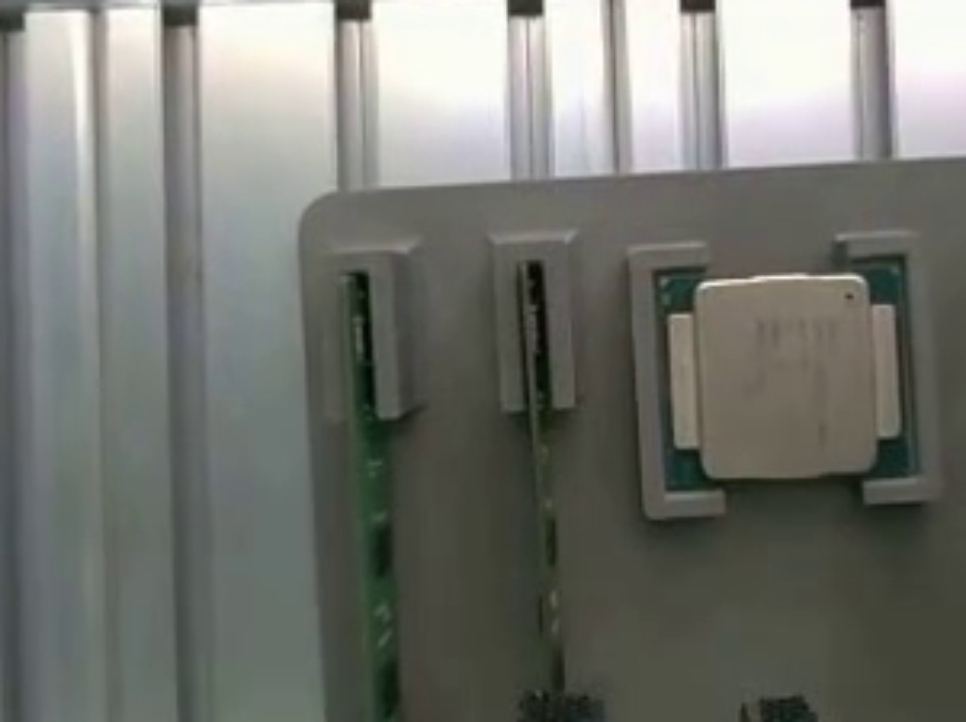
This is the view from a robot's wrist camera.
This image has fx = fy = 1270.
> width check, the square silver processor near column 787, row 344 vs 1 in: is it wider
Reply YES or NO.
YES
